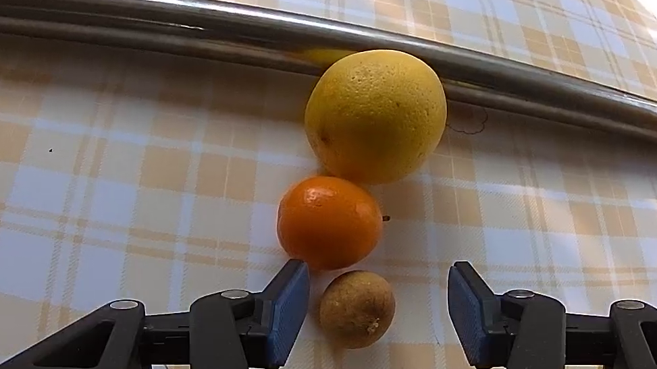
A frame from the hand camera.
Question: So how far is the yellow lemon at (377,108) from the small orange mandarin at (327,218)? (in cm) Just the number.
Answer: 4

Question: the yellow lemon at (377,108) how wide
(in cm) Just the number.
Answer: 6

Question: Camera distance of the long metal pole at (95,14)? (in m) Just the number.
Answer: 0.20

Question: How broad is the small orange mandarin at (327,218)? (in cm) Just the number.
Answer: 4

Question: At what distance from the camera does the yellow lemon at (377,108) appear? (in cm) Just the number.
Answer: 19

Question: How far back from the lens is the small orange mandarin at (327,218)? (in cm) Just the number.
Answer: 18

